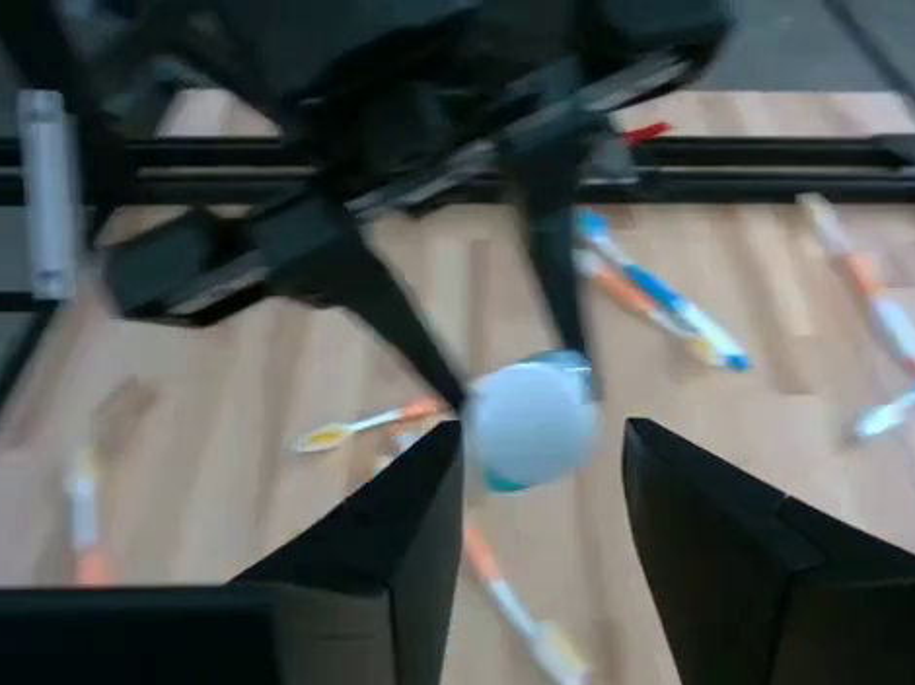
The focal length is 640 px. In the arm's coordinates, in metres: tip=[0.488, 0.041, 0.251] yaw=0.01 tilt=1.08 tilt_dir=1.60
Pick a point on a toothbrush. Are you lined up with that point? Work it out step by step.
Toothbrush: at (880, 419)
Going straight down, the gripper lands at: (555, 464)
Gap right in the picture ≈ 0.229 m
Gap up in the picture ≈ 0.174 m
Picture right, in the arm's axes = (cos(yaw), sin(yaw)) = (cos(0.01), sin(0.01)) = (1.000, 0.010)
Picture up, in the arm's axes = (-sin(yaw), cos(yaw)) = (-0.010, 1.000)
Move = gap right × picture right + gap up × picture up = 0.229 × (1.000, 0.010) + 0.174 × (-0.010, 1.000) = (0.227, 0.176) m
Goal = tip + move = (0.488, 0.041) + (0.227, 0.176) = (0.715, 0.217) m
Length of the move = √(0.227² + 0.176²) = 0.287 m
Lined up (within 0.02 m)? 0.287 ≥ 0.02, so no
